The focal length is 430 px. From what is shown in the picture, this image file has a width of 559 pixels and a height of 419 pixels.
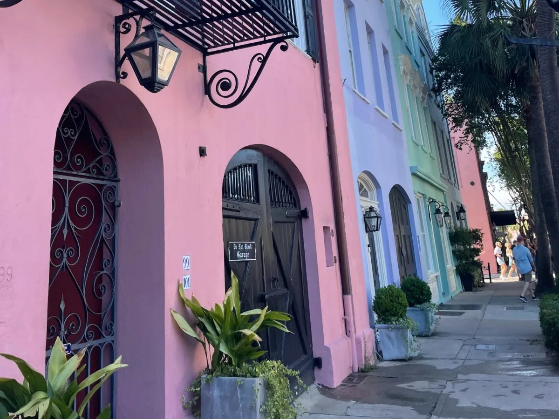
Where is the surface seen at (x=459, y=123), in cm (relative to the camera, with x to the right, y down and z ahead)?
(651, -312, 1562)

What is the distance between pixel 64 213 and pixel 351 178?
504cm

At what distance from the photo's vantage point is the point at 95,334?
10.4 ft

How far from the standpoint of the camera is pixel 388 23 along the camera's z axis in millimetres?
11367

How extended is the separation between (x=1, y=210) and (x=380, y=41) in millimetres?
9712

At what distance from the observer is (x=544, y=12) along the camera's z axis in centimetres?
728

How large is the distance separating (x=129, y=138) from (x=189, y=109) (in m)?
0.65

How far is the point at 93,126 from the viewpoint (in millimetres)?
3344

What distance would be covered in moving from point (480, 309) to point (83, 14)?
11.1m

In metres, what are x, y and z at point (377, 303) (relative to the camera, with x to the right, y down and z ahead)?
(1.53, 1.47, 6.74)

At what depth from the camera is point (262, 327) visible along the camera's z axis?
141 inches

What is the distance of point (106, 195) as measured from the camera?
335 cm

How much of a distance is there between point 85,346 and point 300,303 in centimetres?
307

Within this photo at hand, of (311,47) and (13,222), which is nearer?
(13,222)

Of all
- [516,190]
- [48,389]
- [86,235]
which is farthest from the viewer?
[516,190]

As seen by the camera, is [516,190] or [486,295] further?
[516,190]

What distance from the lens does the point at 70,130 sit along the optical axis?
3115 millimetres

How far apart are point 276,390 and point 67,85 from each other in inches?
100

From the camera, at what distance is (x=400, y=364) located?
639cm

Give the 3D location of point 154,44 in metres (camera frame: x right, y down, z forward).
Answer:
(-0.85, -1.12, 2.92)

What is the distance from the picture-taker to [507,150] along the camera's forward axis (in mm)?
15477

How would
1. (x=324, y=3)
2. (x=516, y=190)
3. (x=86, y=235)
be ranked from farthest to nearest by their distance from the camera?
(x=516, y=190)
(x=324, y=3)
(x=86, y=235)

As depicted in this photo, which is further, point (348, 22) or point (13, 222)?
point (348, 22)
